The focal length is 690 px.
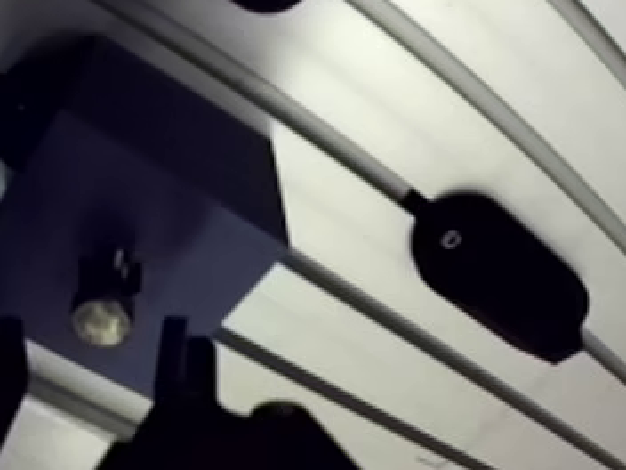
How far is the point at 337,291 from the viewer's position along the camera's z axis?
0.985 feet

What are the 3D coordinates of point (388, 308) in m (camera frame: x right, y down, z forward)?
(0.035, 0.034, 0.312)

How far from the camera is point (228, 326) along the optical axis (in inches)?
11.68

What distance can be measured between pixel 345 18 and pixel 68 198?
0.115 m

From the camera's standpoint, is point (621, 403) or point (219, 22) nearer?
point (219, 22)

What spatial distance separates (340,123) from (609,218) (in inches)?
5.55

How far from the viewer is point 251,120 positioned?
0.245 meters

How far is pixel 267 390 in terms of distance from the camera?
323mm

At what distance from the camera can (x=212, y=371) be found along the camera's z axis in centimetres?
15.2

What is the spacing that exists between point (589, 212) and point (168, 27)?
197mm

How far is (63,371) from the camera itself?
0.306 m

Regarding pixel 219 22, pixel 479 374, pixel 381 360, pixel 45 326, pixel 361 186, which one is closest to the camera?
pixel 45 326

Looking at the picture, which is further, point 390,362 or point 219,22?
point 390,362

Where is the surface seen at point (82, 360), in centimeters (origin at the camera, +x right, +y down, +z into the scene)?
(-7.2, 3.9, 20.4)

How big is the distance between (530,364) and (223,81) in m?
0.209

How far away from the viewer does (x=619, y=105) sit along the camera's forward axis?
0.259 meters

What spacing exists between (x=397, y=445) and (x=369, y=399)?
0.043 meters

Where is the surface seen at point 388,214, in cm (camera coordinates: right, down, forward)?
(3.1, -0.8, 27.5)

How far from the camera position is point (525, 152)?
0.885 ft

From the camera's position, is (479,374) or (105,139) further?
(479,374)

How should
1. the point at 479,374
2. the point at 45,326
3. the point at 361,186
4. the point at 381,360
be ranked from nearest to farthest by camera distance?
the point at 45,326 < the point at 361,186 < the point at 381,360 < the point at 479,374

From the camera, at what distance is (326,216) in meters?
0.273

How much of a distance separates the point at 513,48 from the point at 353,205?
0.290 ft
